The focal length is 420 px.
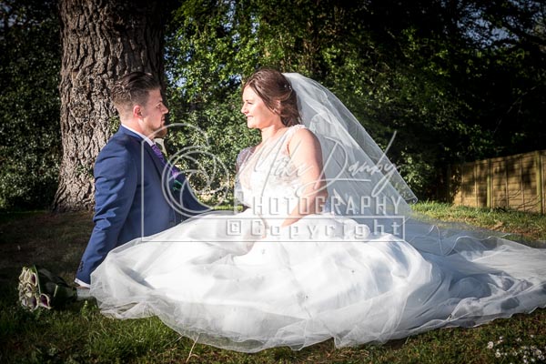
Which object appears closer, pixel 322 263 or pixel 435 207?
pixel 322 263

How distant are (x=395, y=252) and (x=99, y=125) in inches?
238

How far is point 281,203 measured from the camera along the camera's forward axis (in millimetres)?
3459

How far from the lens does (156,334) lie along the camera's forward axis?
276 cm

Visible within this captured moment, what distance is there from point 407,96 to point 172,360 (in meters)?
10.4

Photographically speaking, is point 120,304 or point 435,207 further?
point 435,207

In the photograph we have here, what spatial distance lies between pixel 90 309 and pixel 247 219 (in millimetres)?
1419

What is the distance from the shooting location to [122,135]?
11.9 feet

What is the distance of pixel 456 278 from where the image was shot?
11.1 feet

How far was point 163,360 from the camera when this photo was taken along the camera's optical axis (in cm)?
252

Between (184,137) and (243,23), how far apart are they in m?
3.60

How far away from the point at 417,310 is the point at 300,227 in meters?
0.98

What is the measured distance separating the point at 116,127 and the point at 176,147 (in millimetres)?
2946

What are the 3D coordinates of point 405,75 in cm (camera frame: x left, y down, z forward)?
(-362, -290, 1152)

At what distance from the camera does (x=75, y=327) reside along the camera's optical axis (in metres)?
2.95

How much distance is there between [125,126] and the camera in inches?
149

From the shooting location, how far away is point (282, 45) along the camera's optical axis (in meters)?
10.7

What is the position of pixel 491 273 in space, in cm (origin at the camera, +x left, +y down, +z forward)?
(-184, 77, 355)

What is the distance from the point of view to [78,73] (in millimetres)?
7277

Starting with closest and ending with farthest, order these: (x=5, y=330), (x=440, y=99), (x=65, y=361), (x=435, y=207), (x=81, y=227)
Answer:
(x=65, y=361) < (x=5, y=330) < (x=81, y=227) < (x=435, y=207) < (x=440, y=99)

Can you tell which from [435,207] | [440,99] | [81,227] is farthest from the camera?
[440,99]

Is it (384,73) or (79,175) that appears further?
(384,73)

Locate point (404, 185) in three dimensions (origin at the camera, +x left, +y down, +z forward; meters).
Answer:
(-1.36, 0.03, 4.36)
